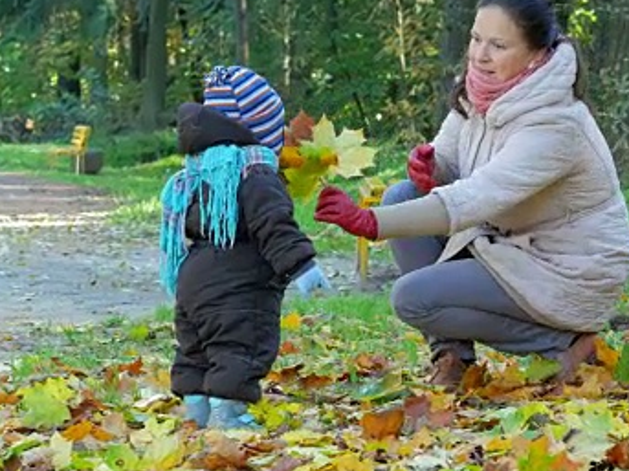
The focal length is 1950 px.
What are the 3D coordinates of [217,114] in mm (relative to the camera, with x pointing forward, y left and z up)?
(6315, 314, 391)

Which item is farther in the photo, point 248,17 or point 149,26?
point 149,26

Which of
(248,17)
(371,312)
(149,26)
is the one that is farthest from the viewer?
(149,26)

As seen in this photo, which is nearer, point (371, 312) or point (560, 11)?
point (371, 312)

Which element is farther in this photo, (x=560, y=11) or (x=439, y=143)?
(x=560, y=11)

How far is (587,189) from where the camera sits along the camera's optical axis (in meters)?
6.38

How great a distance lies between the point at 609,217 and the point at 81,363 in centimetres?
293

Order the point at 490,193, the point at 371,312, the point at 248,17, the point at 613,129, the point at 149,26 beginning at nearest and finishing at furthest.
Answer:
the point at 490,193, the point at 371,312, the point at 613,129, the point at 248,17, the point at 149,26

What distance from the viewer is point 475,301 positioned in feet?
21.0

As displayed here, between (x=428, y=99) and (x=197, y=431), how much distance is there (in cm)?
2528

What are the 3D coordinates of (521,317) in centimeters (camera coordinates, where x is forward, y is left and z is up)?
(643, -68, -27)

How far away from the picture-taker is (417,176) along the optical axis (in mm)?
6609

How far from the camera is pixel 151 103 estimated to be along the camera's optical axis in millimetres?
37691

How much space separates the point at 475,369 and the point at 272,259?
2.84ft

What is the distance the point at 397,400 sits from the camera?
6425 mm

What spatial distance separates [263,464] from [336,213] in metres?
1.01

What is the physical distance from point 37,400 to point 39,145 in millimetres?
34465

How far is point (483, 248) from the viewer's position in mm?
6410

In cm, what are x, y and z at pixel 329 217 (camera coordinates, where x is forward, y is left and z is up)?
(578, -4, 5)

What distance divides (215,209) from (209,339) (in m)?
0.41

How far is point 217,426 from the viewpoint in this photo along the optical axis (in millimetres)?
6061

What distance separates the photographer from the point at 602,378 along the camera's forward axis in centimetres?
636

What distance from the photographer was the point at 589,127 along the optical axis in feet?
20.9
